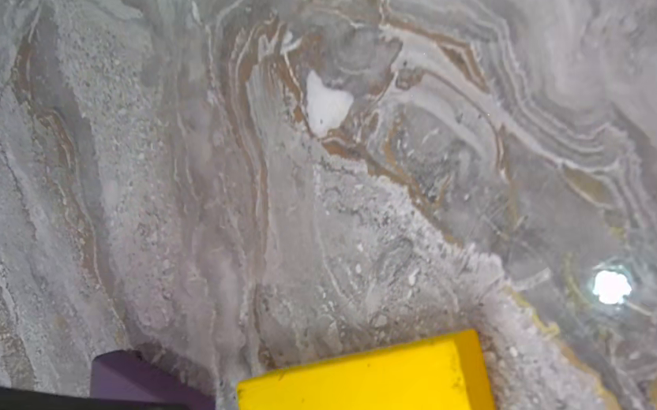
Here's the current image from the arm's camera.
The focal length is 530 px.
I want to know how far pixel [656, 297] is from the camera.
A) 219 millimeters B) 38 millimeters C) 68 millimeters D) 122 millimeters

D

What is the distance between the camera and pixel [382, 101]?
A) 104 millimeters B) 290 millimeters C) 62 millimeters D) 173 millimeters

D

pixel [46, 286] vs pixel [565, 113], which is further away
A) pixel [565, 113] B) pixel [46, 286]

B

How far is pixel [465, 167] from me, looking through this camera?
A) 155 millimeters B) 101 millimeters C) 366 millimeters D) 238 millimeters

A

is pixel [57, 154] more distant from the lens than pixel [576, 368]
A) No B) Yes

B

